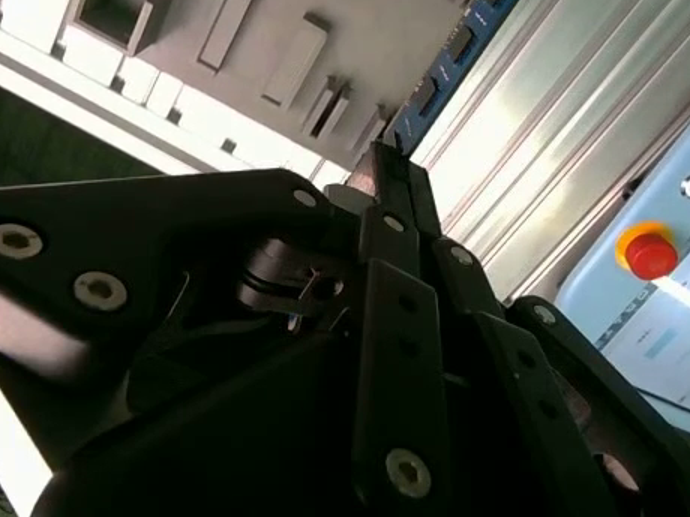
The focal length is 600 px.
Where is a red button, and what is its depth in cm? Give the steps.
Position in the image: (653, 255)
Opposite edges: (629, 263), (673, 248)
Size in pixels = sqrt((673 - 629)^2 + (263 - 248)^2) = 46 px
Physical size ≈ 2.7 cm
Depth = focal length * physical size / size in pixels = 600 * 2.7 / 46 = 35.2 cm
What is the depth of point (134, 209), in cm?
8.7
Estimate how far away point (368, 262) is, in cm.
10.2
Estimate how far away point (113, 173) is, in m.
1.26
